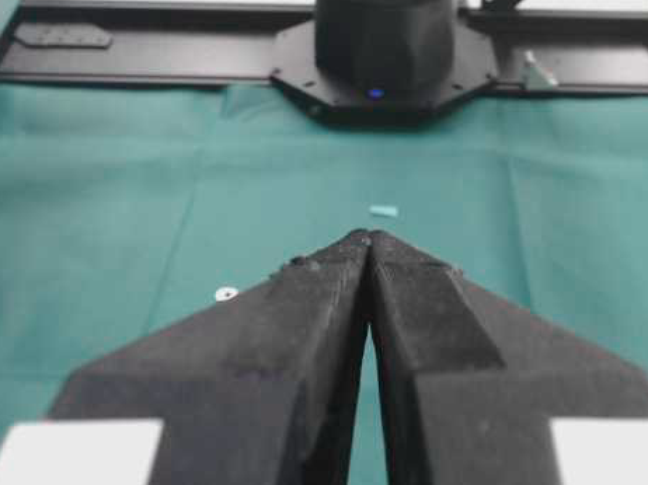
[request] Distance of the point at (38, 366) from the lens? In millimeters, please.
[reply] The camera is 507 millimeters from the point at (38, 366).
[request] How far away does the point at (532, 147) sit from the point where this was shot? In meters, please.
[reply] Roughly 0.69 meters.
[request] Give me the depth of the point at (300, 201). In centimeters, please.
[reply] 64 centimeters from the camera.
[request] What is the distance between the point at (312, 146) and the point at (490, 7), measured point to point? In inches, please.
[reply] roughly 11 inches
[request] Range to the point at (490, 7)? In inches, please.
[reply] Close to 34 inches.
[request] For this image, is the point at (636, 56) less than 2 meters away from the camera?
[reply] Yes
